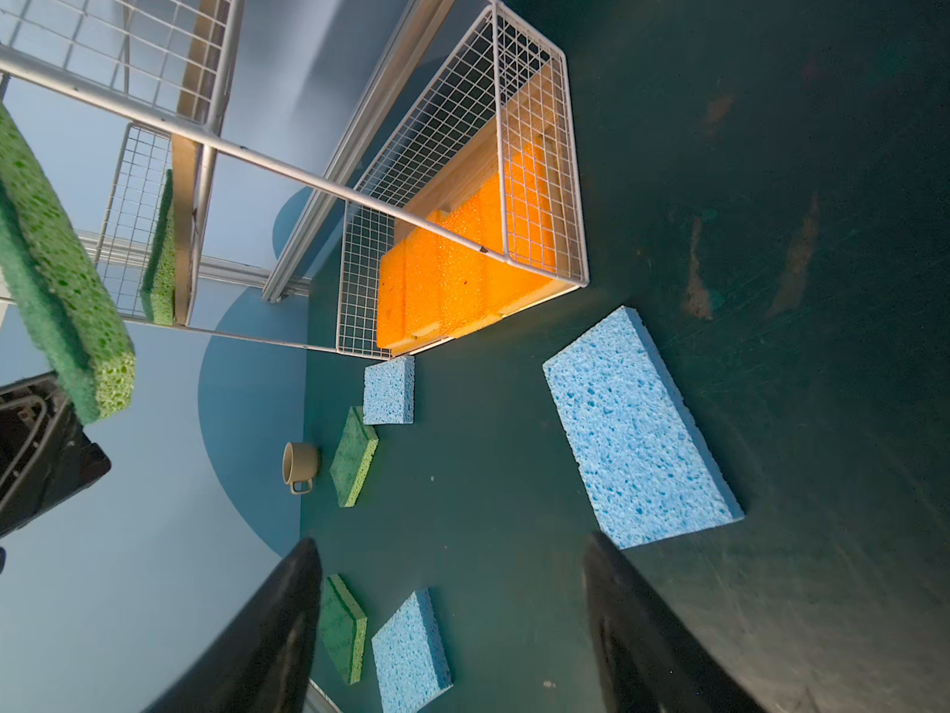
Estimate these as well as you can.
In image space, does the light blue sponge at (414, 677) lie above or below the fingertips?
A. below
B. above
A. below
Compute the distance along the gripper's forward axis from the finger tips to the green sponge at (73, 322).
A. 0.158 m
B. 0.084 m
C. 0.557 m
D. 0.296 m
B. 0.084 m
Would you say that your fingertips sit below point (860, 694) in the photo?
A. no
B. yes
A. no
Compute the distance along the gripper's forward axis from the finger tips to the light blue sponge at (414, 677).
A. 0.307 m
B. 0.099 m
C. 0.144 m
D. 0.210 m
C. 0.144 m
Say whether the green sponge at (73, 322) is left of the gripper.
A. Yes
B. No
A. Yes
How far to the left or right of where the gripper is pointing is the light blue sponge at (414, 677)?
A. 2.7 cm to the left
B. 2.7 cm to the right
A. 2.7 cm to the left
